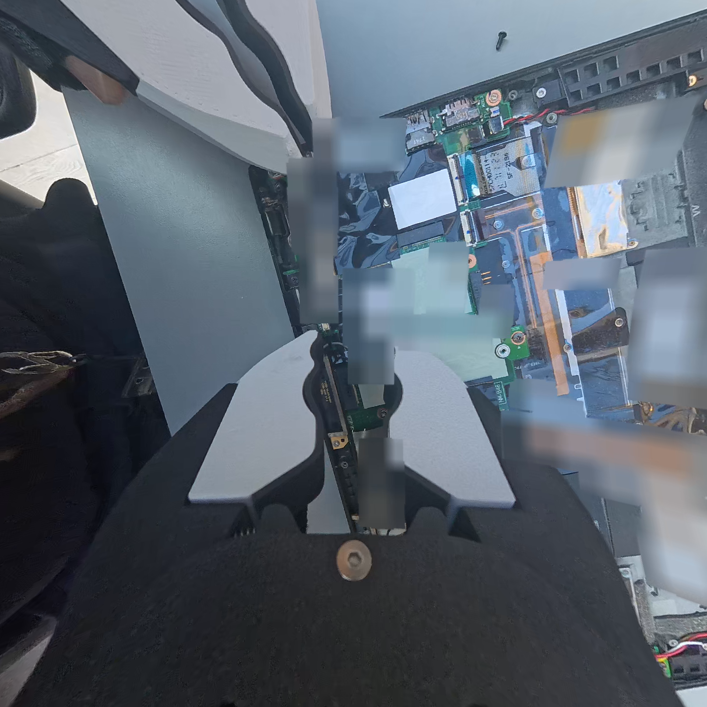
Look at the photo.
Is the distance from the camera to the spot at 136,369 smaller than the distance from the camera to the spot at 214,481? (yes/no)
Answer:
no
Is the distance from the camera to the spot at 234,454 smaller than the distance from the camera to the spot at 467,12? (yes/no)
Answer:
yes
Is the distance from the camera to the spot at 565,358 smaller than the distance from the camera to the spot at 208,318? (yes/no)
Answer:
yes
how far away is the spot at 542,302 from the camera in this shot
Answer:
144 mm
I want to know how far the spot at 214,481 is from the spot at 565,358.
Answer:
160 mm
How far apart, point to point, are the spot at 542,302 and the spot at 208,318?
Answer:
178 mm
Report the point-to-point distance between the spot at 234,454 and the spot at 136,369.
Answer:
203 mm
